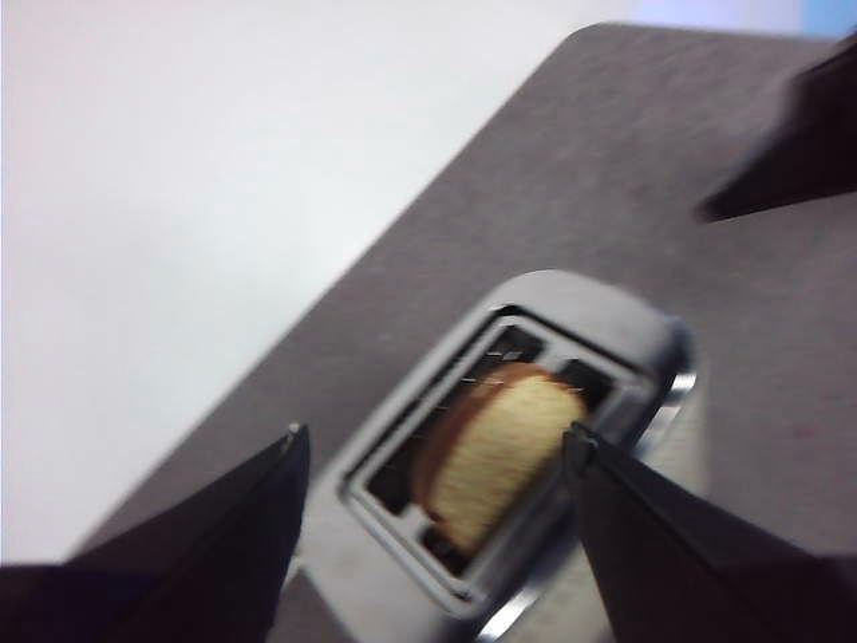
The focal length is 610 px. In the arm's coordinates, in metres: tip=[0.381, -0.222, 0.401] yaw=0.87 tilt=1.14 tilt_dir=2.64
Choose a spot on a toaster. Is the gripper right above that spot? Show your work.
Toaster: at (547, 508)
Where the gripper would land: below the picture
Gap right in the picture ≈ -0.021 m
Gap up in the picture ≈ 0.076 m
Picture right, in the arm's axes = (cos(yaw), sin(yaw)) = (cos(0.87), sin(0.87)) = (0.645, 0.764)
Picture up, in the arm's axes = (-sin(yaw), cos(yaw)) = (-0.764, 0.645)
Move = gap right × picture right + gap up × picture up = -0.021 × (0.645, 0.764) + 0.076 × (-0.764, 0.645) = (-0.072, 0.033) m
New position = tip + move = (0.381, -0.222) + (-0.072, 0.033) = (0.309, -0.189) m
Distance to move = √((-0.072)² + 0.033²) = 0.079 m
Lined up (within 0.02 m)? 0.079 ≥ 0.02, so no
